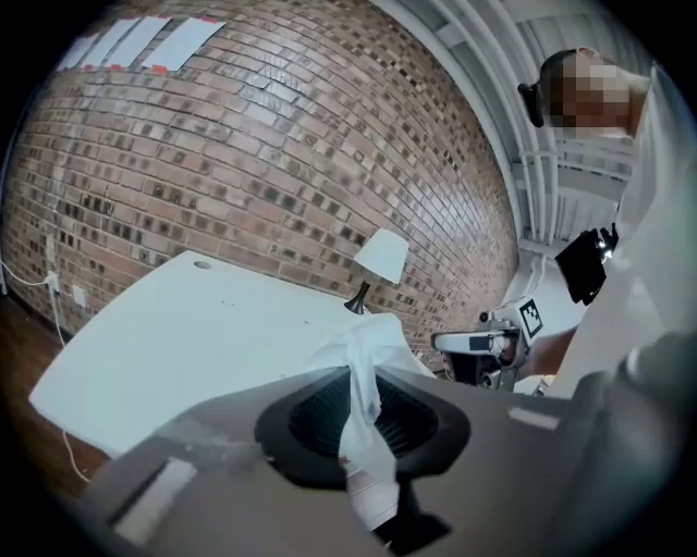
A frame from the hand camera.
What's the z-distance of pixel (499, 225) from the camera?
1349 mm
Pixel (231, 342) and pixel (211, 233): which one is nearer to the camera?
pixel (231, 342)
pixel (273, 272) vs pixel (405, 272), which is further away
pixel (405, 272)
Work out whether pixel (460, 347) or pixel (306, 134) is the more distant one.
pixel (306, 134)
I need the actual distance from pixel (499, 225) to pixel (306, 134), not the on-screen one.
1931 mm
